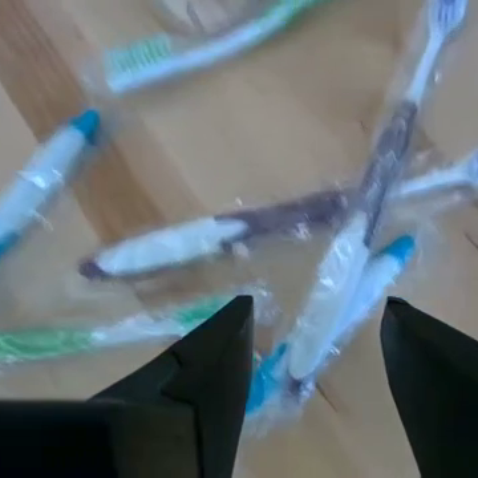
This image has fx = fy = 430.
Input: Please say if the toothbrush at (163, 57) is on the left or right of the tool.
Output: left
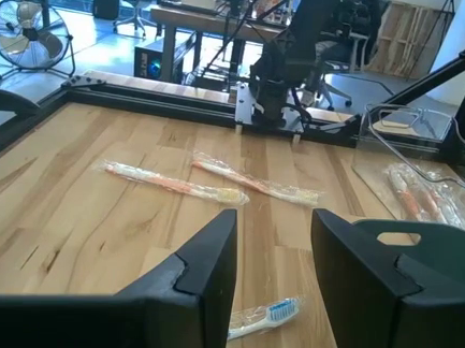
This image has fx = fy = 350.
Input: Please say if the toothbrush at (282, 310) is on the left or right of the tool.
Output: right
